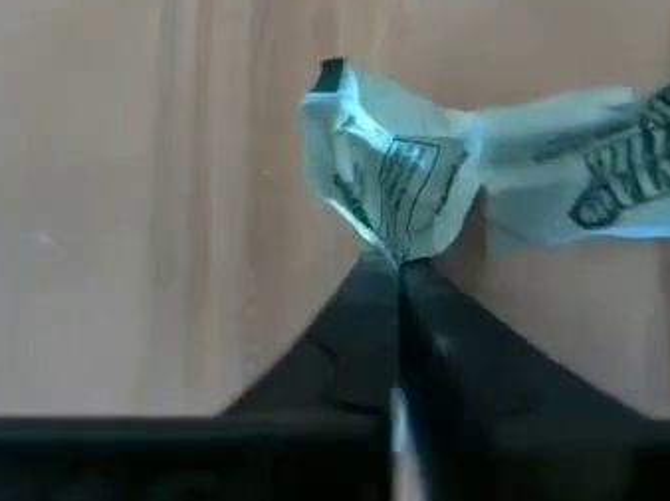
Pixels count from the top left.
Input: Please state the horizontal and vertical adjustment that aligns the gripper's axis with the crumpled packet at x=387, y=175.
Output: 0 centimetres to the left / 2 centimetres up
